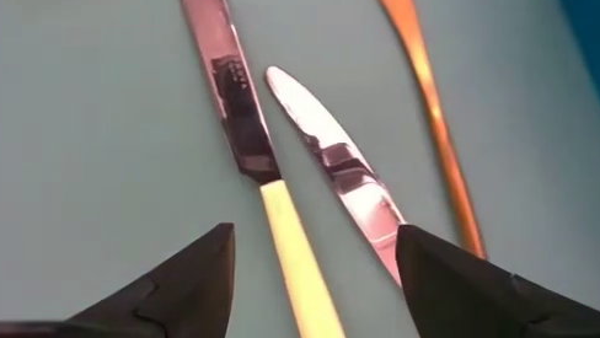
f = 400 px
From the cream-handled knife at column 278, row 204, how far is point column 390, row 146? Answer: 5 cm
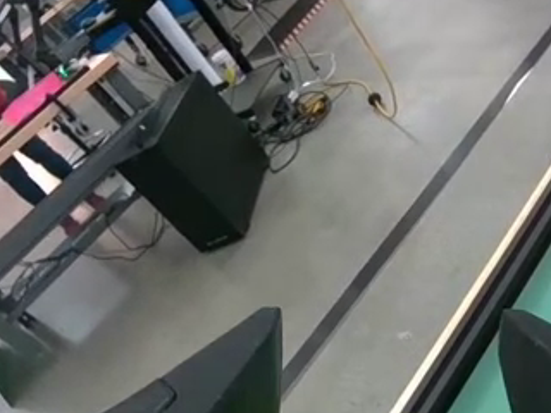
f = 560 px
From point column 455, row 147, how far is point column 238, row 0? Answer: 234 cm
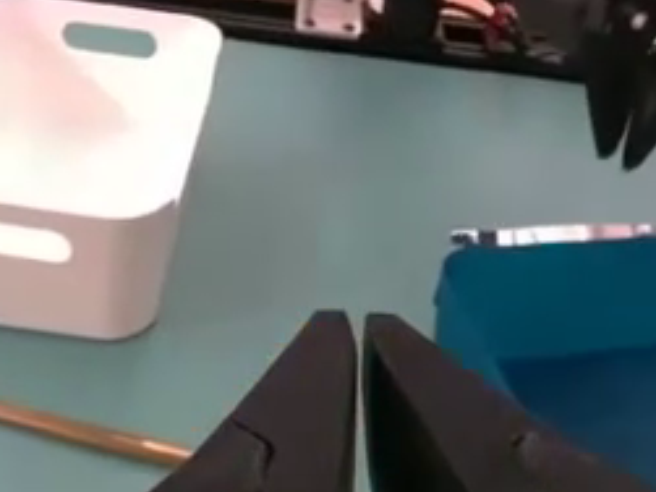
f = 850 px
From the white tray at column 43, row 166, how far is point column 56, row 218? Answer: 16 cm
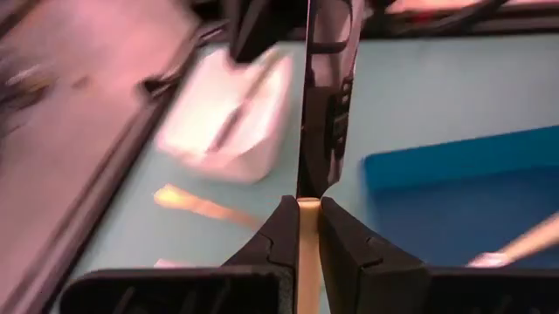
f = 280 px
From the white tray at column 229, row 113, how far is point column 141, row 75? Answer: 206 cm
